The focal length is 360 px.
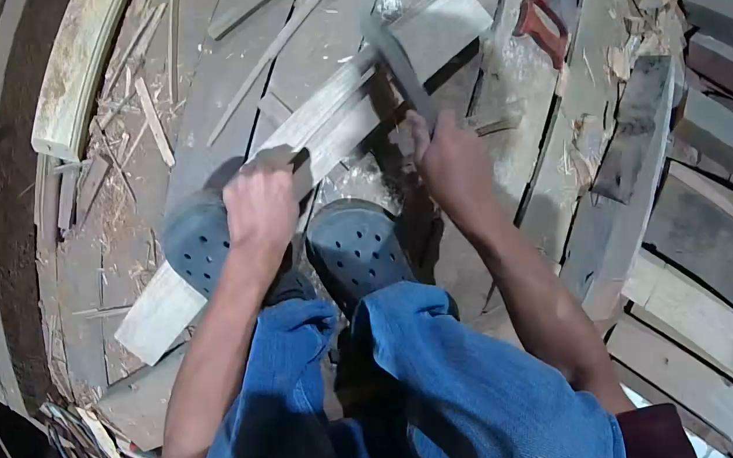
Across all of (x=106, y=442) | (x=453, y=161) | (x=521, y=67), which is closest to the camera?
(x=453, y=161)

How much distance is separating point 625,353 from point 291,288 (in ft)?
2.29

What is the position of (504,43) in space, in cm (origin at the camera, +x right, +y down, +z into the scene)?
(21.3, -28.7, 46.8)

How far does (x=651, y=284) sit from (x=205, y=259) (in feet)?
2.62

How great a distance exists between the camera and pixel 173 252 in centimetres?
34.7

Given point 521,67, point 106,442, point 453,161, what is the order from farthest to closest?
point 106,442, point 521,67, point 453,161

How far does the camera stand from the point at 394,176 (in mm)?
506

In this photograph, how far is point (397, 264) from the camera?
48.2cm

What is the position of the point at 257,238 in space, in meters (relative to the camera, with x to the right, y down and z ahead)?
(-0.108, 0.009, 0.342)

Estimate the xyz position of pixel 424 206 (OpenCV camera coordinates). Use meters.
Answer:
(0.086, -0.034, 0.527)

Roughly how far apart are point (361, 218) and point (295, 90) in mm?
196

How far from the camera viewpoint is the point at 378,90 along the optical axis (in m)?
0.41

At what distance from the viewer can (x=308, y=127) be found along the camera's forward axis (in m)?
0.42

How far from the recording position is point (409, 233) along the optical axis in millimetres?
530

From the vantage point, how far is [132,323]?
0.46 m

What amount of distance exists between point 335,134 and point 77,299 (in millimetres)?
540

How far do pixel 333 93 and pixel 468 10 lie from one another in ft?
0.72

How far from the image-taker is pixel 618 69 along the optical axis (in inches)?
19.42

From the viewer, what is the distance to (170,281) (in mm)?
450

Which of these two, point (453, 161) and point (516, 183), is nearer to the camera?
point (453, 161)

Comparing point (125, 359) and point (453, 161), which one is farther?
point (125, 359)

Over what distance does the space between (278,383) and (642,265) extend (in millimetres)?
718
